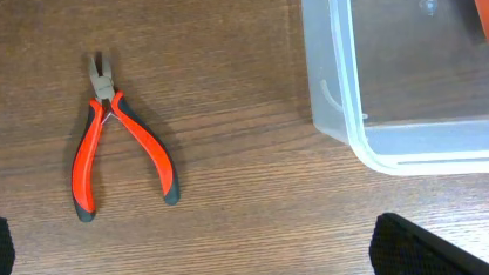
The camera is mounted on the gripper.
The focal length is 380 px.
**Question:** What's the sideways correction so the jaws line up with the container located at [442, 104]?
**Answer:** 170mm right

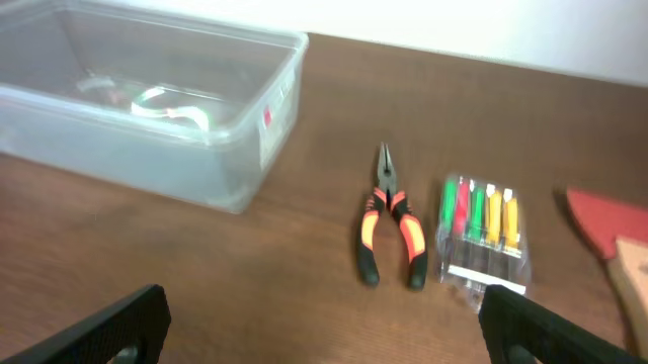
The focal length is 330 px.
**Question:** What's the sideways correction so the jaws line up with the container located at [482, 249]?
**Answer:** 133mm right

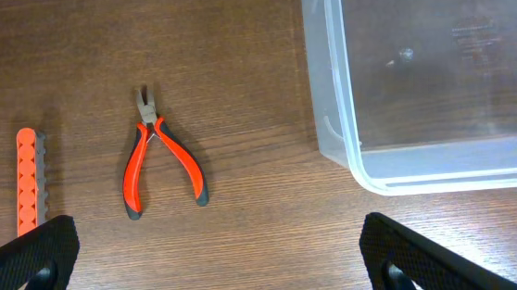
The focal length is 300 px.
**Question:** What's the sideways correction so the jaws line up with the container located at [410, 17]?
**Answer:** 166mm right

